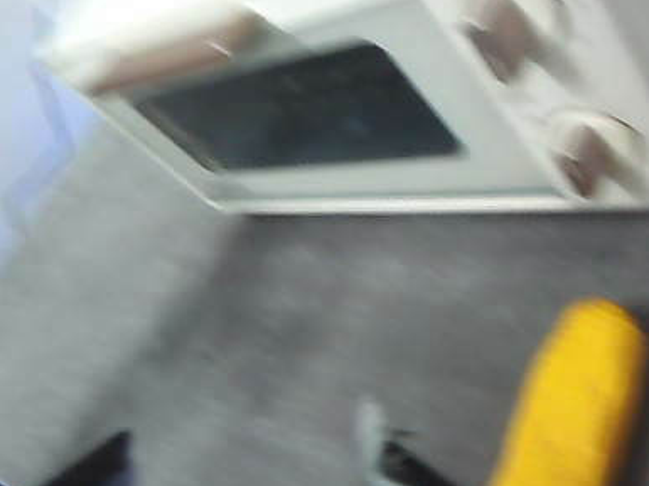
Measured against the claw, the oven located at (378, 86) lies right.
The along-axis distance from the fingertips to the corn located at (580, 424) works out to 15.7cm.
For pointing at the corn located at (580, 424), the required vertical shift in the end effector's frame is down.
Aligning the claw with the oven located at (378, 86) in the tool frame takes 5.7cm right and 3.9cm up.
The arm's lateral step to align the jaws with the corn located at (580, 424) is 13.4cm right.
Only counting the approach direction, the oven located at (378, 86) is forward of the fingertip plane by 24.2cm.
